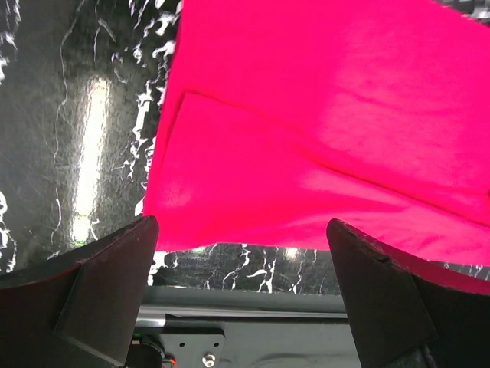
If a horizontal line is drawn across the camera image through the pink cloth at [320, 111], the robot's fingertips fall below it.
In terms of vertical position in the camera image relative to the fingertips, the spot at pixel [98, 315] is further down.
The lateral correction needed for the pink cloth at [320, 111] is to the right.
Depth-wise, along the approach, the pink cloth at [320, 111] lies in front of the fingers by 0.170 meters.
